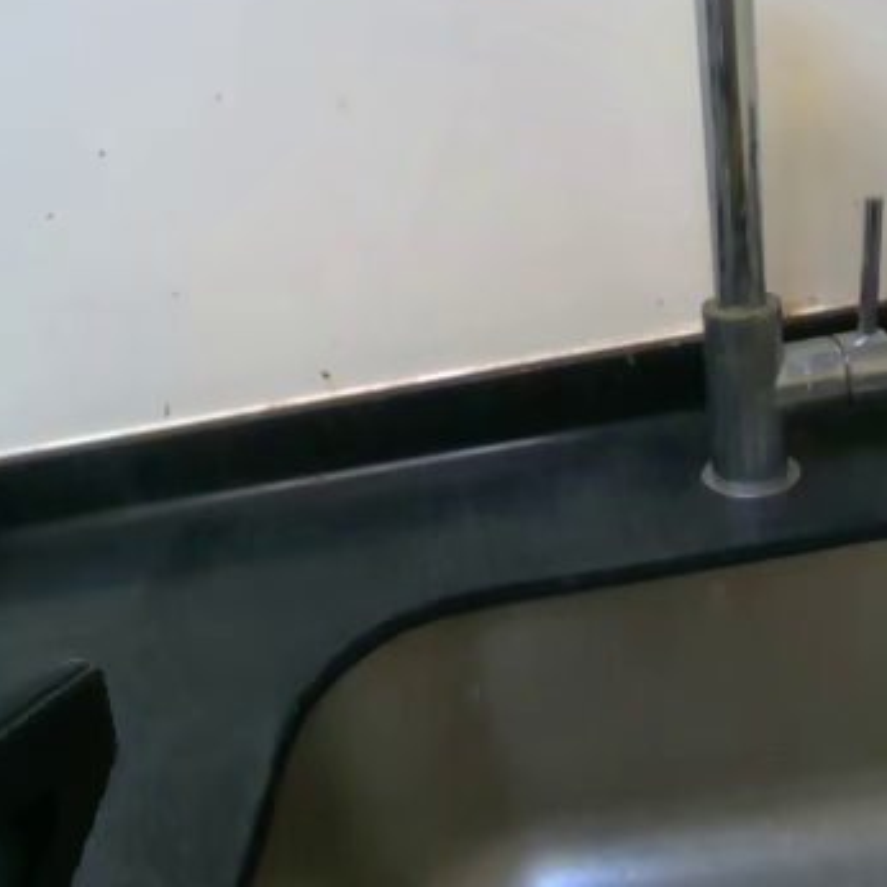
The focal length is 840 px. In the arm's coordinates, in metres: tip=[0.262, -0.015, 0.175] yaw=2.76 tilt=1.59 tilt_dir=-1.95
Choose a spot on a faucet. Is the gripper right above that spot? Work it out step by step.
Faucet: pixel (767, 375)
Where the gripper would land: below the picture
Error right in the picture ~ 0.091 m
Error up in the picture ~ 0.286 m
Picture right, in the arm's axes = (cos(yaw), sin(yaw)) = (cos(2.76), sin(2.76)) = (-0.928, 0.372)
Picture up, in the arm's axes = (-sin(yaw), cos(yaw)) = (-0.372, -0.928)
Move = error right * picture right + error up * picture up = 0.091 * (-0.928, 0.372) + 0.286 * (-0.372, -0.928) = (-0.191, -0.232) m
Goal = tip + move = (0.262, -0.015) + (-0.191, -0.232) = (0.071, -0.247) m
Distance to move = sqrt((-0.191)**2 + (-0.232)**2) = 0.301 m
Lined up (within 0.02 m)? 0.301 >= 0.02, so no
